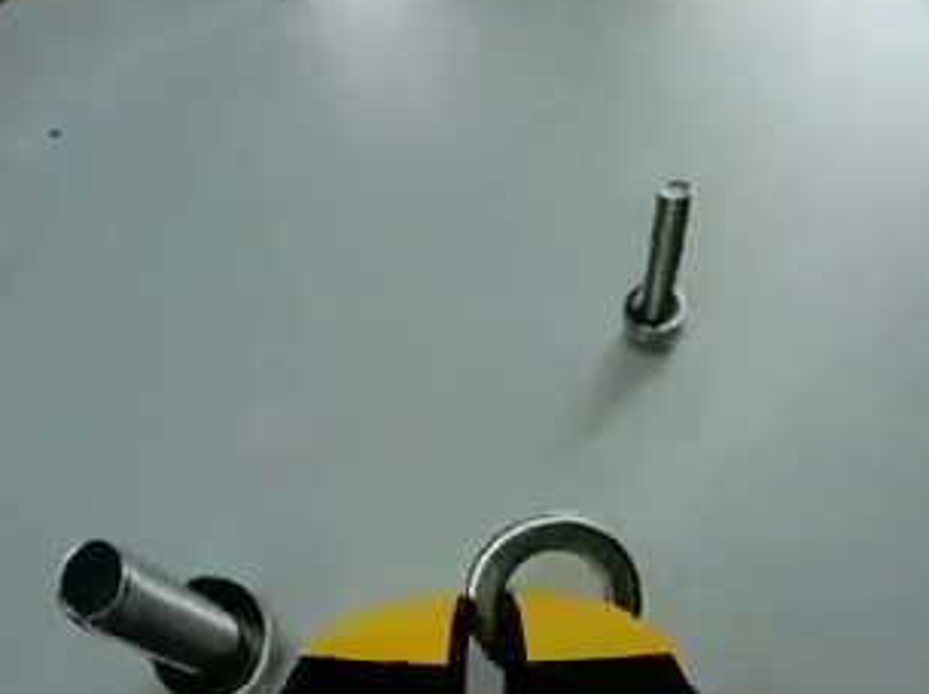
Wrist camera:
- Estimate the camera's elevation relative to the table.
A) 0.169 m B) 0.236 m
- A
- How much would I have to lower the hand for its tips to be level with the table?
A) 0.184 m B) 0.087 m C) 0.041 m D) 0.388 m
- C
